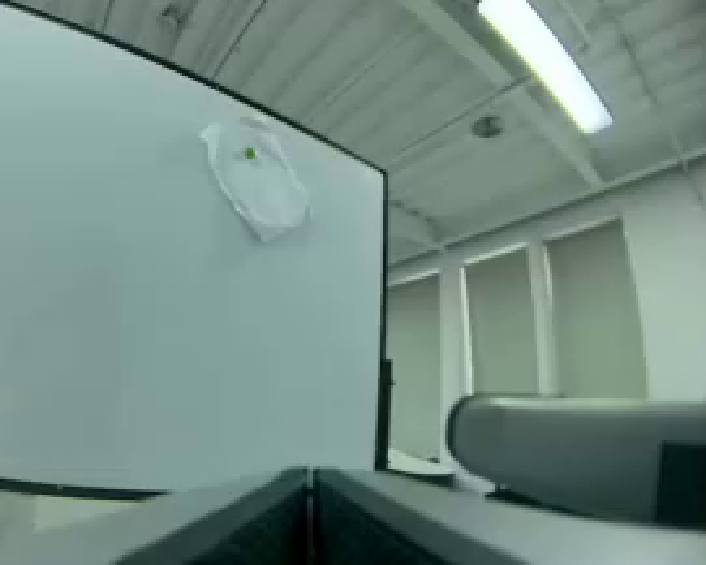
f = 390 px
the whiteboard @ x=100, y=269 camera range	53.9 centimeters
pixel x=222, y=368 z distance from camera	65.4 centimeters
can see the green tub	no
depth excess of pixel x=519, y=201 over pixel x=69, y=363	266.6 centimeters
